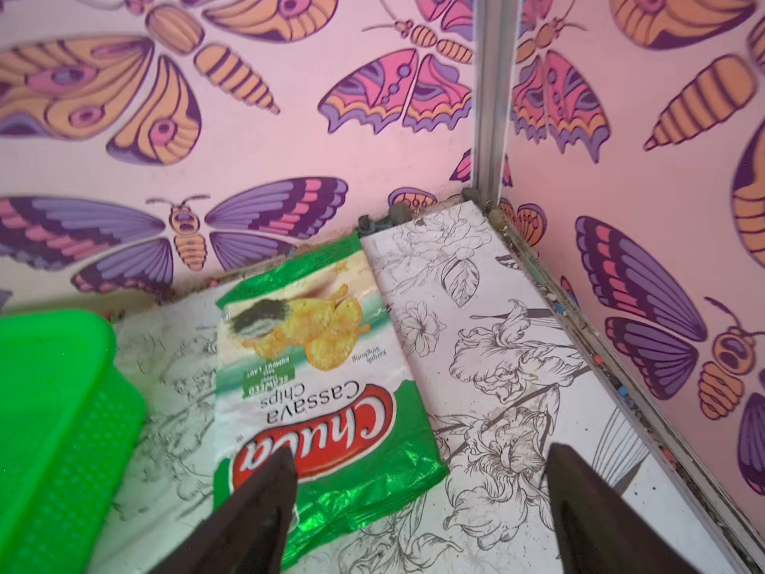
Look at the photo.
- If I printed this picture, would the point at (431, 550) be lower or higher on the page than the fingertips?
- The point at (431, 550) is lower in the picture.
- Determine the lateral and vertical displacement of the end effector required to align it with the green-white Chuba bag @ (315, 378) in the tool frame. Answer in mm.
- Aligning the claw with the green-white Chuba bag @ (315, 378) in the gripper's own frame takes 110 mm left and 137 mm down.
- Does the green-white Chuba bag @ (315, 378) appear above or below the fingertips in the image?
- In the image, the green-white Chuba bag @ (315, 378) is above the fingertips.
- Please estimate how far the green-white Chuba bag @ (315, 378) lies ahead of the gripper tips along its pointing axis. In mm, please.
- Projected onto the approach axis, the distance from the fingertips to the green-white Chuba bag @ (315, 378) comes to 185 mm.
